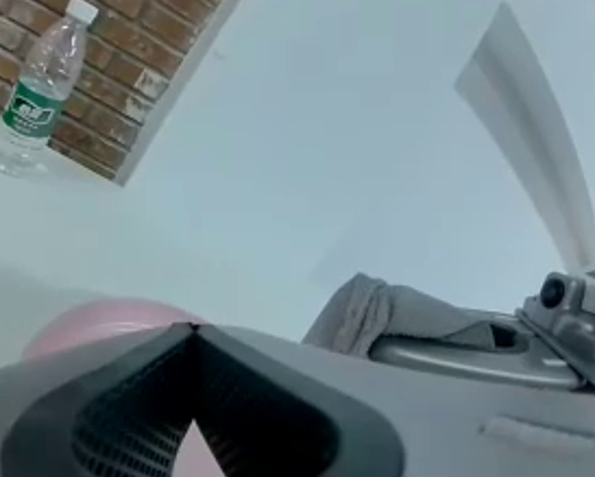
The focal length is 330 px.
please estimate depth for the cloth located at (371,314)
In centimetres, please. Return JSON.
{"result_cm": 16.6}

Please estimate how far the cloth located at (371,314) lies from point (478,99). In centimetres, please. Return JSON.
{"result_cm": 96.5}

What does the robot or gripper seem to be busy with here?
Possibly handling a grey cloth

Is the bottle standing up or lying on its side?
The bottle is standing upright.

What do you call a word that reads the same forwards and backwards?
A palindrome

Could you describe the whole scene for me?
A tilted close-up view shows a pale surface with a dark gripper at the bottom edge and a rounded pink object beside it. A grey cloth rests by a grey mechanical device on the right, with a pale curved strip above it. In the upper left, a clear bottle with a green label stands in front of a brick-patterned area.

